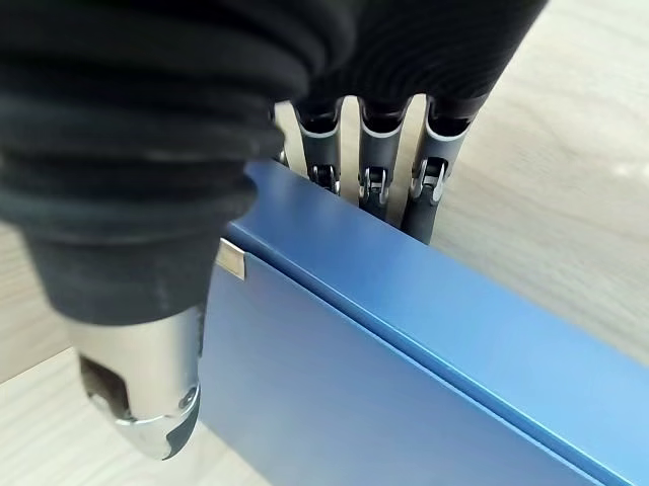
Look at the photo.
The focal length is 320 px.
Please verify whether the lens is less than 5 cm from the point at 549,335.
Nope.

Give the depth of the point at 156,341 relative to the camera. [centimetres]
6.4 cm.

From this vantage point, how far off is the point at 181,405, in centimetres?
8.2 cm.

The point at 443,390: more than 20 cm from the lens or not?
Nope.

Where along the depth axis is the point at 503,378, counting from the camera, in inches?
3.3 in.

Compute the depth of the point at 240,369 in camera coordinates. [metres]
0.159 m.

